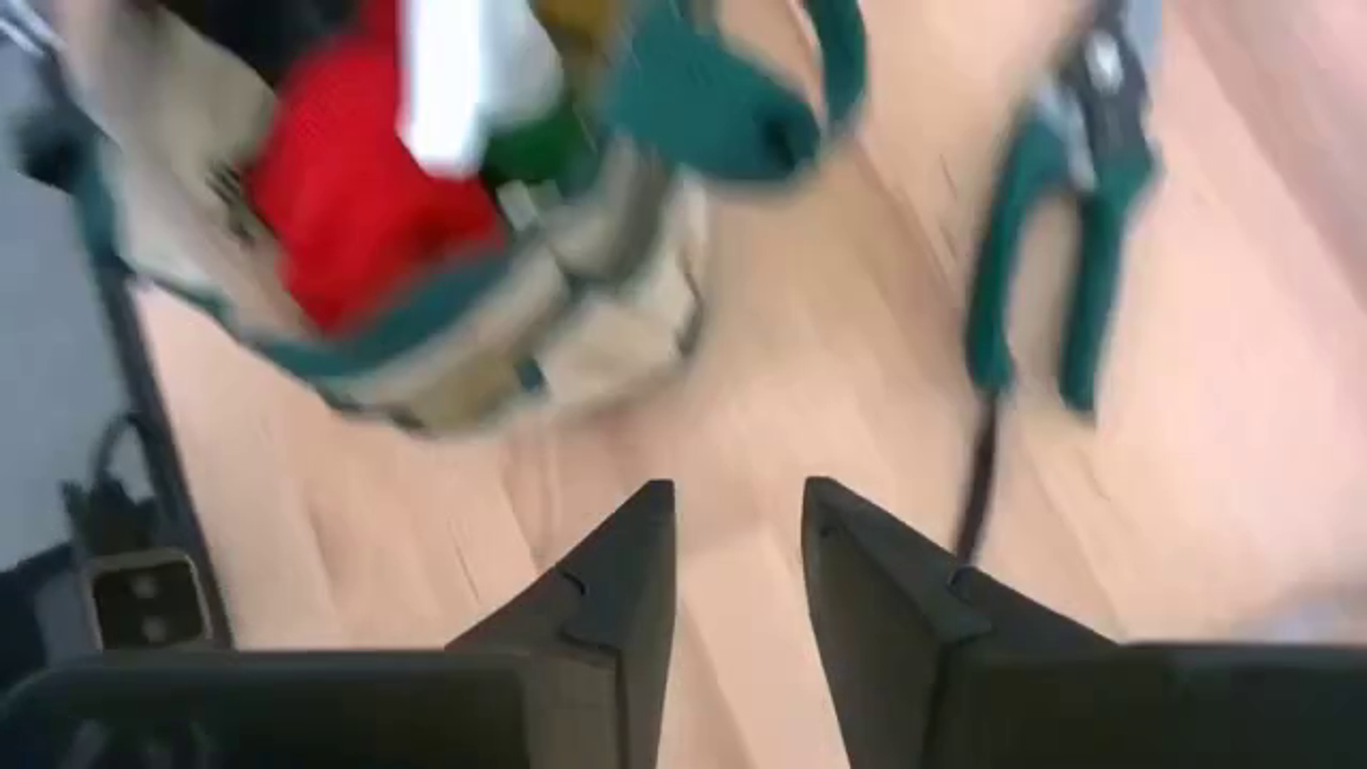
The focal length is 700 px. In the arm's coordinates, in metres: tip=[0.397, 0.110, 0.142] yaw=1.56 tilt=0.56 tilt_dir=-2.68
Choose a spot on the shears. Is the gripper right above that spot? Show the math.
Shears: at (1098, 268)
Spot straight below the gripper: (820, 491)
Offset right in the image ≈ 0.093 m
Offset up in the image ≈ 0.074 m
Image right, in the arm's axes = (cos(yaw), sin(yaw)) = (cos(1.56), sin(1.56)) = (0.011, 1.000)
Image up, in the arm's axes = (-sin(yaw), cos(yaw)) = (-1.000, 0.011)
Move = offset right · image right + offset up · image up = 0.093 · (0.011, 1.000) + 0.074 · (-1.000, 0.011) = (-0.073, 0.094) m
Target = tip + move = (0.397, 0.110) + (-0.073, 0.094) = (0.324, 0.204) m
Length of the move = √((-0.073)² + 0.094²) = 0.119 m
Lined up (within 0.02 m)? 0.119 ≥ 0.02, so no
